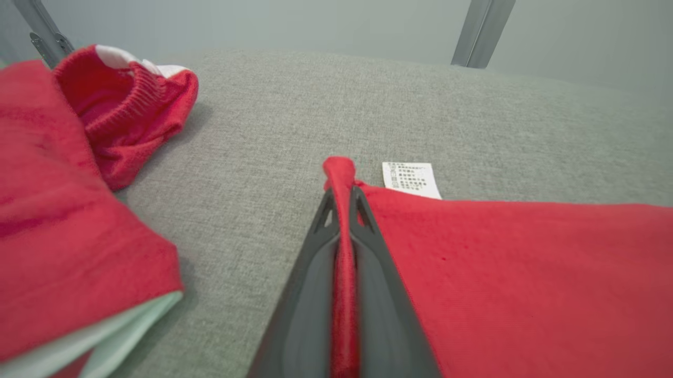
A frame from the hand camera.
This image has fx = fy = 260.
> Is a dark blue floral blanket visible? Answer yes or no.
No.
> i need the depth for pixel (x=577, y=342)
I'd estimate 79 millimeters.
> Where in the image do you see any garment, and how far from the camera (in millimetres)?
(x=526, y=272), 94 millimeters
